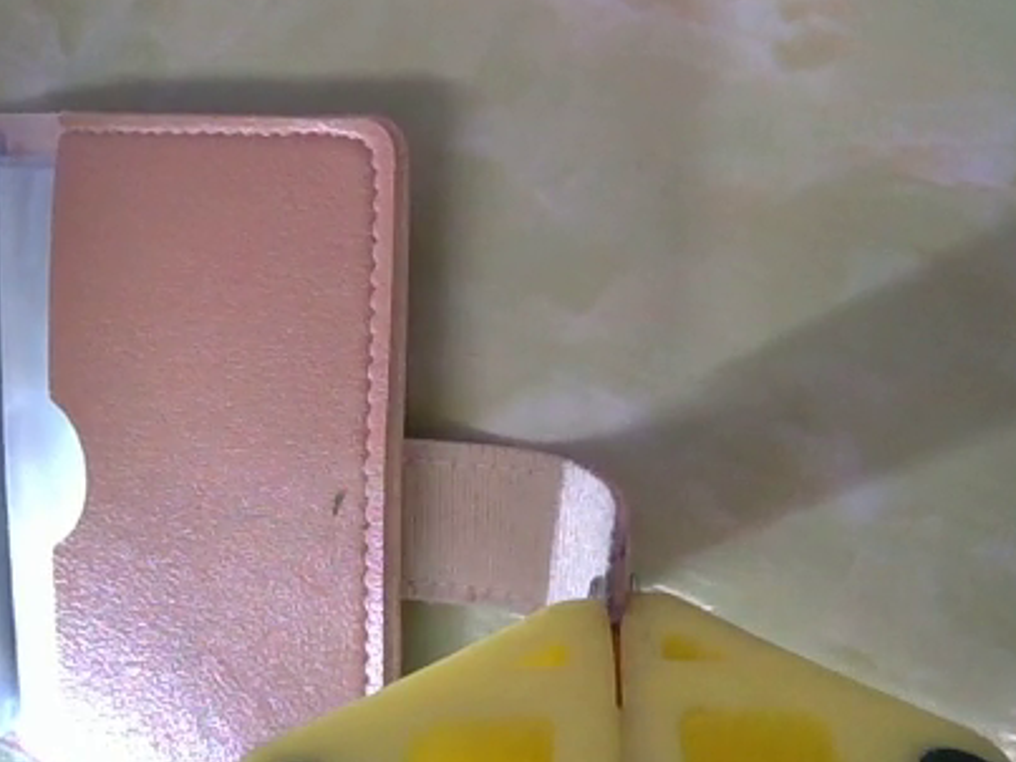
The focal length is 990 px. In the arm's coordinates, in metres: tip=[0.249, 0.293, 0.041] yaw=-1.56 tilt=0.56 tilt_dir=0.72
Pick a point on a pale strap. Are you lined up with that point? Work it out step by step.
Pale strap: at (515, 528)
Spot straight below the gripper: (702, 559)
Offset right in the image ≈ -0.024 m
Offset up in the image ≈ 0.002 m
Image right, in the arm's axes = (cos(yaw), sin(yaw)) = (cos(-1.56), sin(-1.56)) = (0.011, -1.000)
Image up, in the arm's axes = (-sin(yaw), cos(yaw)) = (1.000, 0.011)
Move = offset right × image right + offset up × image up = -0.024 × (0.011, -1.000) + 0.002 × (1.000, 0.011) = (0.002, 0.024) m
Goal = tip + move = (0.249, 0.293) + (0.002, 0.024) = (0.251, 0.317) m
Length of the move = √(0.002² + 0.024²) = 0.024 m
Lined up (within 0.02 m)? 0.024 ≥ 0.02, so no
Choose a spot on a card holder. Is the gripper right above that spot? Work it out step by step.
Card holder: at (172, 475)
Spot straight below the gripper: (702, 559)
Offset right in the image ≈ -0.072 m
Offset up in the image ≈ 0.008 m
Image right, in the arm's axes = (cos(yaw), sin(yaw)) = (cos(-1.56), sin(-1.56)) = (0.011, -1.000)
Image up, in the arm's axes = (-sin(yaw), cos(yaw)) = (1.000, 0.011)
Move = offset right × image right + offset up × image up = -0.072 × (0.011, -1.000) + 0.008 × (1.000, 0.011) = (0.007, 0.072) m
Goal = tip + move = (0.249, 0.293) + (0.007, 0.072) = (0.256, 0.365) m
Length of the move = √(0.007² + 0.072²) = 0.072 m
Lined up (within 0.02 m)? 0.072 ≥ 0.02, so no
